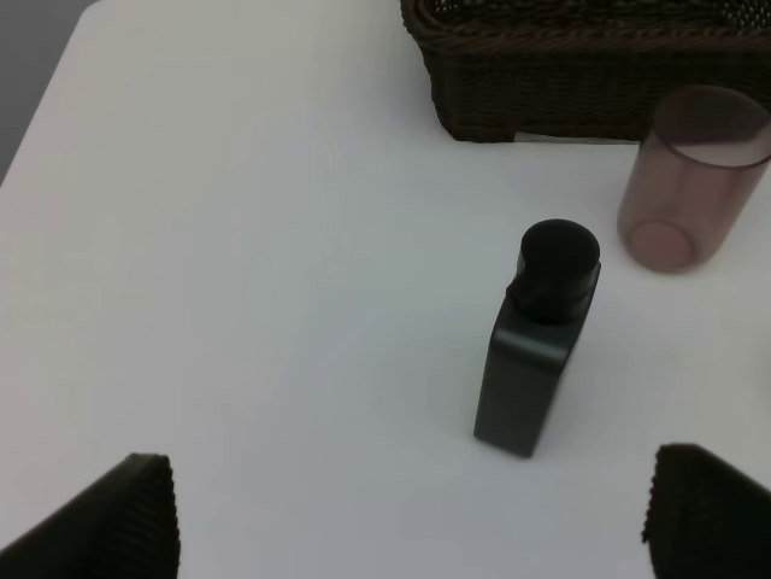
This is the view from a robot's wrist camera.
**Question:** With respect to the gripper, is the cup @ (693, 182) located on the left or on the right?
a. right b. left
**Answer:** a

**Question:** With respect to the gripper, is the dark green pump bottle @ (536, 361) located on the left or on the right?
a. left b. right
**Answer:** b

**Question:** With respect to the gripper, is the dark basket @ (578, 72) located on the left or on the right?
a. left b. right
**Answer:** b

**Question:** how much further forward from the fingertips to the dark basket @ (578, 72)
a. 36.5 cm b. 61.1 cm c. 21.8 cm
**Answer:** a

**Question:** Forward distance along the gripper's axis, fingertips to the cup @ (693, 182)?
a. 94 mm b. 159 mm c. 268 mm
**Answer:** c

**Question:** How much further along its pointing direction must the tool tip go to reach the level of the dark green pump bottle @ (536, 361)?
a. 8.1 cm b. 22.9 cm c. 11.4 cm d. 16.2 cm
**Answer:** d

